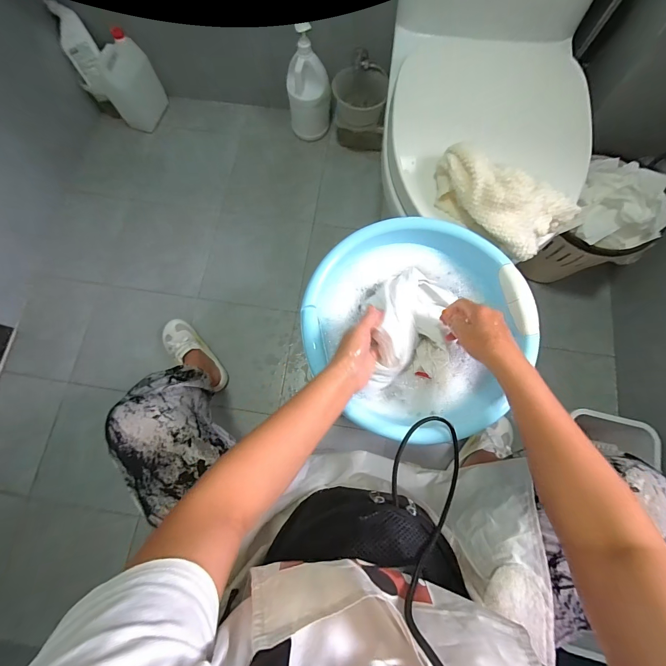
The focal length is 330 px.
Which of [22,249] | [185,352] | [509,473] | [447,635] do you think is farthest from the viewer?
[22,249]

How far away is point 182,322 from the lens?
37.21 inches

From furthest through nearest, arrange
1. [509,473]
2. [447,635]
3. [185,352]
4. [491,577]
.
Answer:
[185,352], [509,473], [491,577], [447,635]

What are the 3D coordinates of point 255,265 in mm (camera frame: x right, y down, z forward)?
(-240, -209, 1028)

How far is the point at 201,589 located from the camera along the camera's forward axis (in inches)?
8.71

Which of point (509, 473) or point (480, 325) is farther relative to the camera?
point (509, 473)

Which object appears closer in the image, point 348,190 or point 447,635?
point 447,635

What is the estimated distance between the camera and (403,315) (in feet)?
1.699

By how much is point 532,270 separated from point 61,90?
151.1 centimetres

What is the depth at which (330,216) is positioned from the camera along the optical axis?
104.5cm

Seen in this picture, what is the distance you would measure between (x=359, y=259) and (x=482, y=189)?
0.211 m

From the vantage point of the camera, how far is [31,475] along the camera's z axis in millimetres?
878

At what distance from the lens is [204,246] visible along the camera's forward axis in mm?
1034

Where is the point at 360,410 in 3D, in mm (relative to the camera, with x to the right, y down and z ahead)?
(38, 110, 468)

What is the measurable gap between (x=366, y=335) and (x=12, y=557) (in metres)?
1.089

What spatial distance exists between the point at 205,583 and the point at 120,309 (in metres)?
0.983

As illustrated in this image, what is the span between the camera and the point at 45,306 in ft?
3.255

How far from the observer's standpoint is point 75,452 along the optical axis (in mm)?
912

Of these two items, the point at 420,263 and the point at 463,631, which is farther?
the point at 420,263

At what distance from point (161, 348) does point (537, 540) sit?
0.985 m

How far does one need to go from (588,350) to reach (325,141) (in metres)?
1.049

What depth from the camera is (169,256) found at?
3.425 ft

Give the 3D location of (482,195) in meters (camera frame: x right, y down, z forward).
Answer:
(0.227, -0.208, 0.500)
